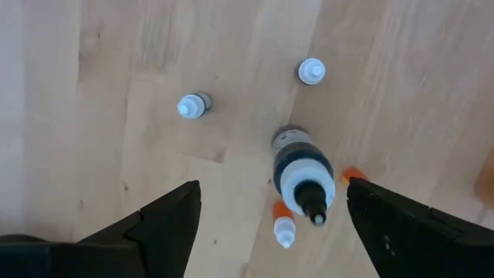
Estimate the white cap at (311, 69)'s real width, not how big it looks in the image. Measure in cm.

To fit around the white cap at (311, 69), the fingers should spread 1.9 cm.

